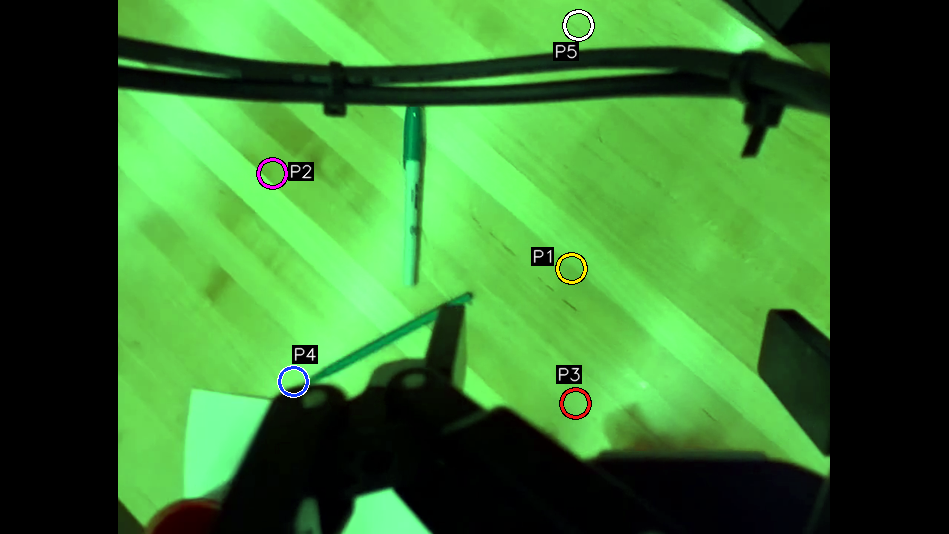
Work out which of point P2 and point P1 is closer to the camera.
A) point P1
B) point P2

A

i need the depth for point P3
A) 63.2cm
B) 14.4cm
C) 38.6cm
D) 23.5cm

C

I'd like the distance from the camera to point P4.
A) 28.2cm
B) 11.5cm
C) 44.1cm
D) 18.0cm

C

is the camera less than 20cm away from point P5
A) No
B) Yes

A

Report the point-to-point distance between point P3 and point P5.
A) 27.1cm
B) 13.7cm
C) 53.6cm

A

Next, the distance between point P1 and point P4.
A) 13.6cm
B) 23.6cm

B

